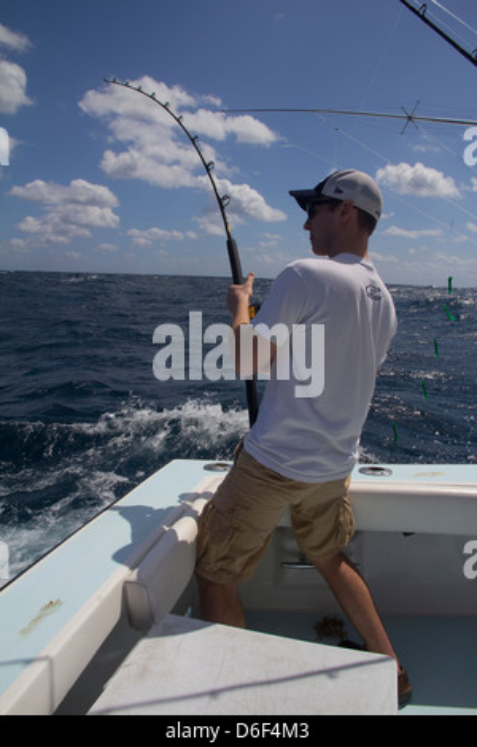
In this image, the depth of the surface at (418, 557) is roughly 2.55 m.
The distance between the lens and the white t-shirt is 1.85 m.
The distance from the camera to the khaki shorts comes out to 1.93 m.
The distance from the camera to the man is 1.87 m.
